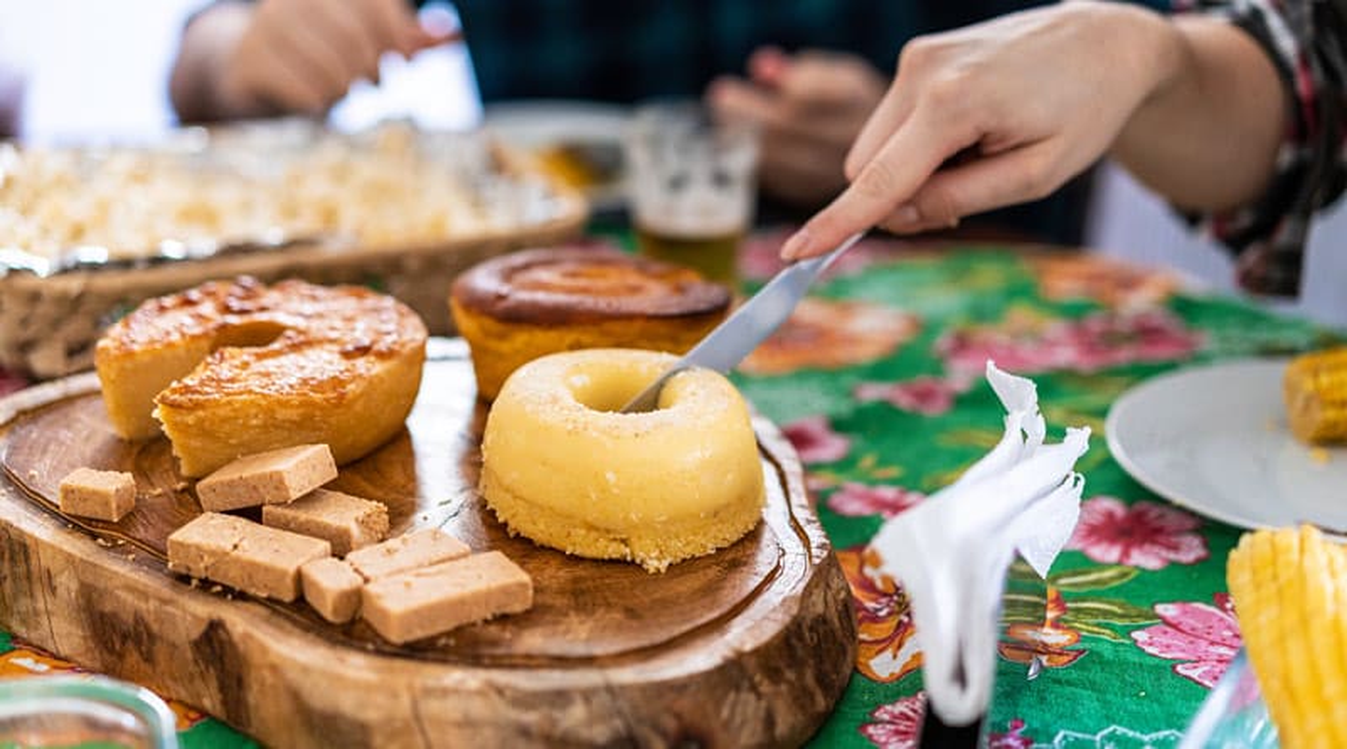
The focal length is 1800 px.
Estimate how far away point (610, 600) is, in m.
0.664
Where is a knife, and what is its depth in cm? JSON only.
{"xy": [746, 324], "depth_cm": 79.1}
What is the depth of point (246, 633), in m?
0.641
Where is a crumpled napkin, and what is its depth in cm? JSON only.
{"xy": [980, 547], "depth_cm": 59.4}
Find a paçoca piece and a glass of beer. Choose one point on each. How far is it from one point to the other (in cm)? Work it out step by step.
Paçoca piece: at (445, 596), depth ≈ 63.5 cm
Glass of beer: at (691, 185), depth ≈ 111.7 cm
Offset across the image ≈ 21.5 cm
Depth offset = 111.7 − 63.5 = 48.2 cm
Total distance = √(offset across the image² + depth offset²) = √(21.5² + 48.2²) = 52.8 cm
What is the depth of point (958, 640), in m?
0.602
